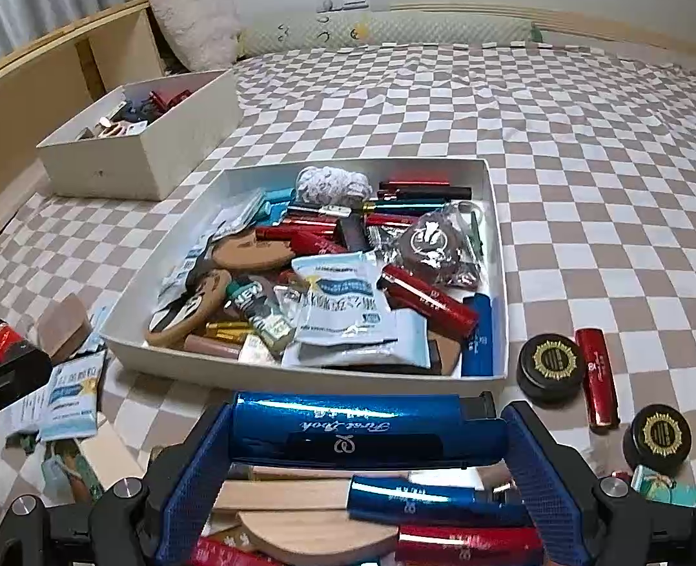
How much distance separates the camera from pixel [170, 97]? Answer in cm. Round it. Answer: Maybe 69 cm.
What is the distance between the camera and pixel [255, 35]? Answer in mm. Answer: Somewhere near 1050 mm.
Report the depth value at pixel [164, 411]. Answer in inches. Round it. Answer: It's 11 in away.
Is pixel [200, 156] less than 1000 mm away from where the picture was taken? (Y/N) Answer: Y
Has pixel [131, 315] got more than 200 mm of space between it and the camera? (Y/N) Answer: Y
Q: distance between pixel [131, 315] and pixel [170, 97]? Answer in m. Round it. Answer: Around 0.57 m, point to point.
